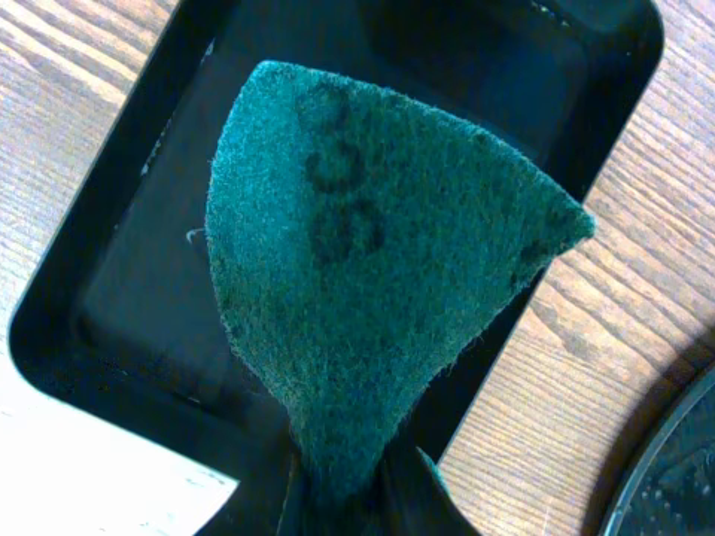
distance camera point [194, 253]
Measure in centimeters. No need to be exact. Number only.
23
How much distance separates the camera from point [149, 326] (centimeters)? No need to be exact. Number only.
23
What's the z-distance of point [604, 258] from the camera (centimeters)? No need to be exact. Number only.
26
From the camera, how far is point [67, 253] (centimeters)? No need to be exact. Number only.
19
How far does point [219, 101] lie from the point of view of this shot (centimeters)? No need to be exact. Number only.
22
